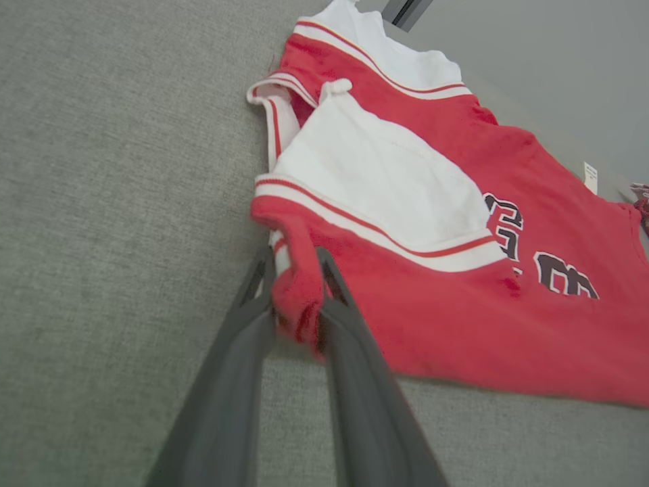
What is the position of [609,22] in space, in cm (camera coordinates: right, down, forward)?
(54.2, -42.0, 61.7)

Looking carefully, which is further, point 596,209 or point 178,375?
point 596,209

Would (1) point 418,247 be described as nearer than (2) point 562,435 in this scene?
Yes

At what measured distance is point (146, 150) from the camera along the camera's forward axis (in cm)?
14.0

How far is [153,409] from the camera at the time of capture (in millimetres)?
108

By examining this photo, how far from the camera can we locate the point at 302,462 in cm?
12.7

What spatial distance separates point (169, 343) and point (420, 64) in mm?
288

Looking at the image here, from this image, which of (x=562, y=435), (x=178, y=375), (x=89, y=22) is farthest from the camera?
(x=562, y=435)

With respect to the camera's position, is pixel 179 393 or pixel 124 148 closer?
pixel 179 393

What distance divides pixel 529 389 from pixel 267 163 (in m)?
0.193

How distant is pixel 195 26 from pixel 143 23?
0.030m

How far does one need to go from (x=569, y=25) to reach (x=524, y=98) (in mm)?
162

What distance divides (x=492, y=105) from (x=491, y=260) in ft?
0.818

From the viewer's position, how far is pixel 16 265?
0.103m

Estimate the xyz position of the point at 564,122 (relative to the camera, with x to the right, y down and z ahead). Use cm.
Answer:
(58.1, -29.4, 81.2)

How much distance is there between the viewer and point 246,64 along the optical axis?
0.195 metres

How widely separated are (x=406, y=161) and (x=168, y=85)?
0.136 metres

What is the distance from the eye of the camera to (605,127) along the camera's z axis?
820 millimetres

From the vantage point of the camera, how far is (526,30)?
64.1 centimetres

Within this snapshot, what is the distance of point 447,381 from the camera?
0.579 ft

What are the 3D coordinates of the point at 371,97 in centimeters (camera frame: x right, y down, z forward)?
(3.2, -10.1, 22.6)

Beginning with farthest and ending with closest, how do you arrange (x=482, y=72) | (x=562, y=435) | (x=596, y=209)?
1. (x=482, y=72)
2. (x=596, y=209)
3. (x=562, y=435)

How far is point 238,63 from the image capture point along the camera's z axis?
0.192 metres
